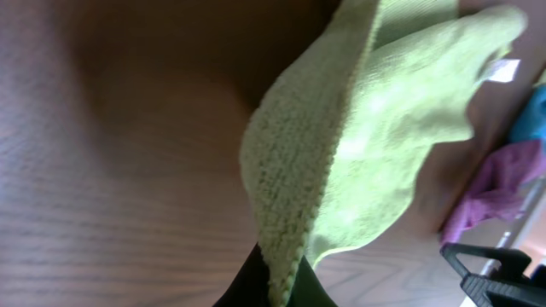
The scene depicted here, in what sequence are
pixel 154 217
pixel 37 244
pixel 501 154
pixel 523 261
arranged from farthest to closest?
pixel 501 154
pixel 523 261
pixel 154 217
pixel 37 244

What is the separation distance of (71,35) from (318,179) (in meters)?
0.10

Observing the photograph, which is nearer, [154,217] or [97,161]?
[97,161]

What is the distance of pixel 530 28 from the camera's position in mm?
339

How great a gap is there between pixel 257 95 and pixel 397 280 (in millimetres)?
398

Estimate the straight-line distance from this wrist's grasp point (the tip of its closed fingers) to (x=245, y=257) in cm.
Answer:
11.4

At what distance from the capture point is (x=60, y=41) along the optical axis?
0.10 metres

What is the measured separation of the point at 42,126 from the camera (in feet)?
0.34

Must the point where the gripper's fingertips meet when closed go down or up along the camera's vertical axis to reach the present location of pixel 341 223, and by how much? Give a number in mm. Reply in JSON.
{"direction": "down", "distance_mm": 25}

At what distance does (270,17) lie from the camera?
139 mm

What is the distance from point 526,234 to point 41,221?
1.34 meters

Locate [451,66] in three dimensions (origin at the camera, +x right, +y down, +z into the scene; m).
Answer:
(0.161, -0.079, 0.250)

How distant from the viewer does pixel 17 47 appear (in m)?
0.09

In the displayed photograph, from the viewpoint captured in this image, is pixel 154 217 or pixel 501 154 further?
pixel 501 154

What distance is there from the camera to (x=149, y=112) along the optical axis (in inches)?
4.88

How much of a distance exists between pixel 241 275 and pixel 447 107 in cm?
29.0

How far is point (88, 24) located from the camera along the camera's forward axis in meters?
0.10

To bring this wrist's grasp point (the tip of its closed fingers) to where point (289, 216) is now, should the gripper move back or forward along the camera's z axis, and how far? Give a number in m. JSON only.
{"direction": "back", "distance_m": 0.020}

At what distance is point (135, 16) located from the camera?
0.11 m

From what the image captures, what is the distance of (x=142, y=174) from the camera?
133 mm

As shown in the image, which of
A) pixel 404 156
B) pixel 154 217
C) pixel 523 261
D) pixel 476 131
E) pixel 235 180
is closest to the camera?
pixel 154 217

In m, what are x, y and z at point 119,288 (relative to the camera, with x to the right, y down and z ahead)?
(-0.085, 0.073, 0.149)

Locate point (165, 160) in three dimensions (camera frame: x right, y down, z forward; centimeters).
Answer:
(-5.4, 0.3, 13.7)

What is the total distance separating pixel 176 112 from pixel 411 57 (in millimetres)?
173

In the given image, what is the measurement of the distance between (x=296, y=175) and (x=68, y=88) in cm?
9.3

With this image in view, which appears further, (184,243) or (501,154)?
(501,154)

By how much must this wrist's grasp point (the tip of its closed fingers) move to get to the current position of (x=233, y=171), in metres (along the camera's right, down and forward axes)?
(-0.024, -0.023, 0.068)
